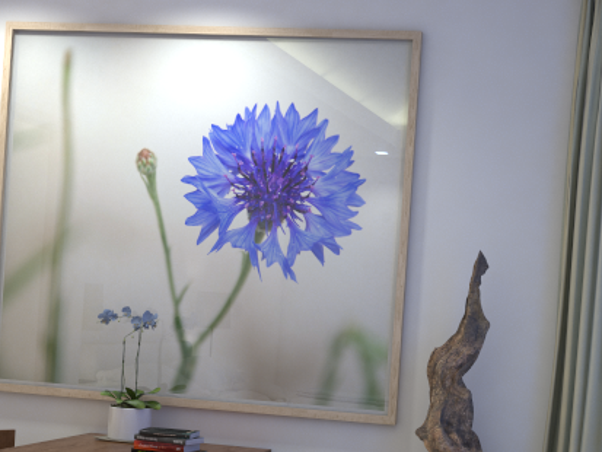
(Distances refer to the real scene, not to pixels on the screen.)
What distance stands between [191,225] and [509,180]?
48.7 inches

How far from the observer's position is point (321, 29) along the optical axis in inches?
194

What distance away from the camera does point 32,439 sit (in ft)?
17.0

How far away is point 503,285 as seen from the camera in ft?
15.4

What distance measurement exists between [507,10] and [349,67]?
63cm

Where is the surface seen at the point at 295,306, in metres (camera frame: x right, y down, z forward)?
(-0.02, 0.31, 4.89)

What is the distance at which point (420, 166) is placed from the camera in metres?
4.81

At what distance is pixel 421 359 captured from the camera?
475 centimetres

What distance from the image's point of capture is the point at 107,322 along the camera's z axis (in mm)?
4976

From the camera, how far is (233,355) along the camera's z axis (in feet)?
16.2

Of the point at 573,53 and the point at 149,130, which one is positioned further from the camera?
the point at 149,130

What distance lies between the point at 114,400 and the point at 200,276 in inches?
23.2

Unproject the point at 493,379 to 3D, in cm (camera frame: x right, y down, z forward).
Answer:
(70, 56, 467)

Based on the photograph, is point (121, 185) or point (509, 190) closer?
point (509, 190)

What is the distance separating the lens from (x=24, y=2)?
5314 millimetres

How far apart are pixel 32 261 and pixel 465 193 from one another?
5.73 feet

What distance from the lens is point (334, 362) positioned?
190 inches

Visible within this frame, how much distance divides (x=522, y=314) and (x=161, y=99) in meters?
1.63

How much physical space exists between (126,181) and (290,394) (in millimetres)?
1057

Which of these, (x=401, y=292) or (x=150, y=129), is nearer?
(x=401, y=292)

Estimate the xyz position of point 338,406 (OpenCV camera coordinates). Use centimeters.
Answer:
(14, 68, 482)
